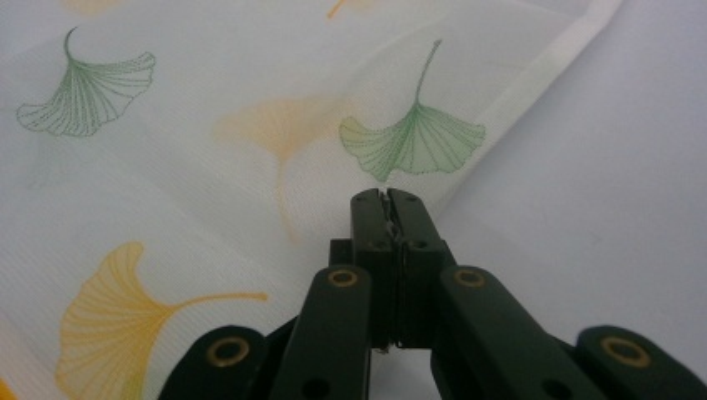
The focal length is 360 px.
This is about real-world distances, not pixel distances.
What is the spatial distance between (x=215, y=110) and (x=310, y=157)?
48mm

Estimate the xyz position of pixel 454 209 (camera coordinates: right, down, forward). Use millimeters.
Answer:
(38, 4, 136)

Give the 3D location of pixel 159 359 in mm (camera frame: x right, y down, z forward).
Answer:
(-59, 49, 110)

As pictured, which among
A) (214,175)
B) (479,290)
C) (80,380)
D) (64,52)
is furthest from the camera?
(64,52)

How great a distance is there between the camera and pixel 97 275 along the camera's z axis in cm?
12.1

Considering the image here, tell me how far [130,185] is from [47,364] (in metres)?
0.06

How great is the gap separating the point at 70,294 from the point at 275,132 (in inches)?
3.51

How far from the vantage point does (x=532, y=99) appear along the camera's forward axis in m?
0.15

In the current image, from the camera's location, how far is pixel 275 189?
0.14 meters

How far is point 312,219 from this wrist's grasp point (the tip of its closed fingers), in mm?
25

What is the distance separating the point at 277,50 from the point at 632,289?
0.549 feet

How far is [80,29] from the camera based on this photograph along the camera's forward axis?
0.555 feet

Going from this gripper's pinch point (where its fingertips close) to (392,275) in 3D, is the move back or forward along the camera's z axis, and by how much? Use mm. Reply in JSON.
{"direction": "back", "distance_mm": 36}

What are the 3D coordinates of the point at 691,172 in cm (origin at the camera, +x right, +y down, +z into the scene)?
(13.0, -1.0, 13.8)

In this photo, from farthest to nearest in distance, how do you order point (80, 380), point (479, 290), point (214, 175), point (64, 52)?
point (64, 52) → point (214, 175) → point (80, 380) → point (479, 290)

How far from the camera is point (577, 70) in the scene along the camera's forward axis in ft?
0.54

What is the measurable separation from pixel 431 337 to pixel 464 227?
0.206 feet

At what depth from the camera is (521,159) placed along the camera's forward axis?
14.4cm

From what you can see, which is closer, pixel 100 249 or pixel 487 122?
pixel 100 249

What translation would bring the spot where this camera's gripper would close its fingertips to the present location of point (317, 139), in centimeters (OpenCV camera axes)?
(-2.2, -3.0, 2.6)

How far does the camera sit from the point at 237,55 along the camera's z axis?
0.16 m

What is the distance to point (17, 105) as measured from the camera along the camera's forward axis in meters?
0.15

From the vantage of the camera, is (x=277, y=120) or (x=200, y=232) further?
(x=277, y=120)

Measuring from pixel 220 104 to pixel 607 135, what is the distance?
6.29 inches

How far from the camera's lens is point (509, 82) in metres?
0.16

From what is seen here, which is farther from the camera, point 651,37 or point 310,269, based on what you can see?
point 651,37

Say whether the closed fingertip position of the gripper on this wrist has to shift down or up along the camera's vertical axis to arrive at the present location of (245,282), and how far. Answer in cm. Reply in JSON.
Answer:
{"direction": "down", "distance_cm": 2.1}
